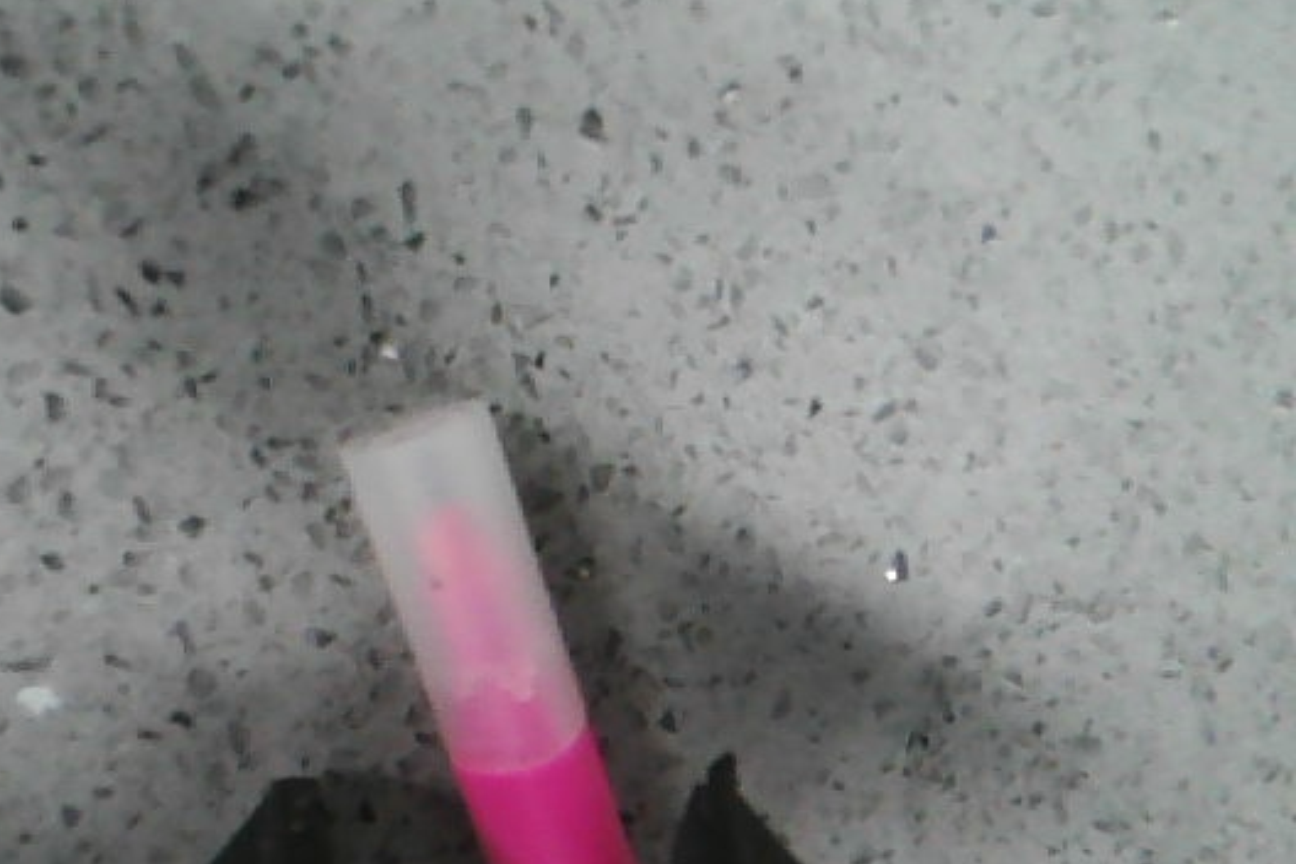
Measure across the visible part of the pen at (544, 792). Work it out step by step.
Actual size ≈ 1.5 cm
Edge pixels: (473, 816), (608, 771)
Size in the image = √((608 − 473)² + (816 − 771)²) = 142 px
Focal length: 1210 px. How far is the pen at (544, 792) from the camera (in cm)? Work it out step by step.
Distance = focal length × actual size ÷ size in the image = 1210 × 1.5 ÷ 142 = 12.8 cm
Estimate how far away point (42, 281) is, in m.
0.11
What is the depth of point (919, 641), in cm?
15.1
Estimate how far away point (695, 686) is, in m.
0.14
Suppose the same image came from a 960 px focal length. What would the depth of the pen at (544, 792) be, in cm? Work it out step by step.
Distance = focal length × actual size ÷ size in the image = 960 × 1.5 ÷ 142 = 10.1 cm
